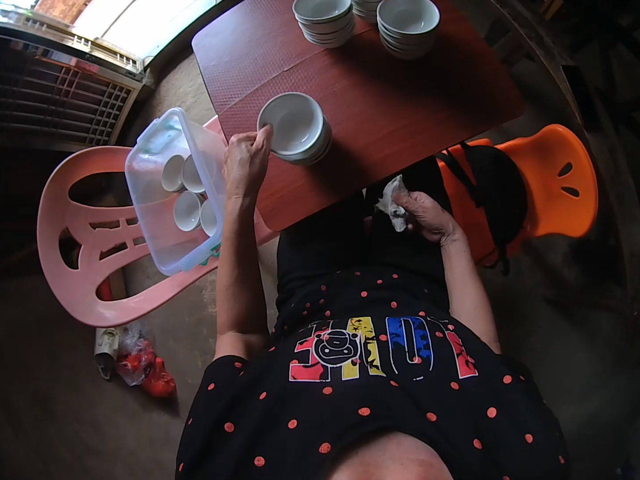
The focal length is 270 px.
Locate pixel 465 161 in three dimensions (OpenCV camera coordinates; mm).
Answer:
(393, -215, 640)

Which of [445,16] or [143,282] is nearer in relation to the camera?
[445,16]

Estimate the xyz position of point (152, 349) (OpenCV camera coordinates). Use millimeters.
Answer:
(-988, 630, 1277)

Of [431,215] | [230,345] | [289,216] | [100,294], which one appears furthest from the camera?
[100,294]

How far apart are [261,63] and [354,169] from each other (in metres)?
0.311

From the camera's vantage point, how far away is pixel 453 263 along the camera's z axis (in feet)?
1.371

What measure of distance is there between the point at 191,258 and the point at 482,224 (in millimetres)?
727

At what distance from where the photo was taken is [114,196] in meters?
1.174

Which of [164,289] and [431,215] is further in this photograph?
[164,289]

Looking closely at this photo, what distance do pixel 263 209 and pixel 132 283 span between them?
1.235 metres

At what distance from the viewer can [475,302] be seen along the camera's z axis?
1.258 feet

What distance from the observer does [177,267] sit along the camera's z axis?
0.525 metres

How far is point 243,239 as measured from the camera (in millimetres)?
358

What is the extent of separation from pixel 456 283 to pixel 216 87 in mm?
631

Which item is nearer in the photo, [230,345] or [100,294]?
[230,345]

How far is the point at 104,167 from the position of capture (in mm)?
551

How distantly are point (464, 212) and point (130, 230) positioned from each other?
0.894 metres

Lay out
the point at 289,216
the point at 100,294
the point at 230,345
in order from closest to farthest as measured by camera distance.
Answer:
1. the point at 230,345
2. the point at 289,216
3. the point at 100,294

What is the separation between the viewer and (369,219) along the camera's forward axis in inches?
19.11

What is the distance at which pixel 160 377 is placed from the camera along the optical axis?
4.057 ft

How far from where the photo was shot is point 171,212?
618 mm

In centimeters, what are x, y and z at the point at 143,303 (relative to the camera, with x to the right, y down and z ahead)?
(-37.9, 13.3, 48.2)

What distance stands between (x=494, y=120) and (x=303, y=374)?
21.18 inches
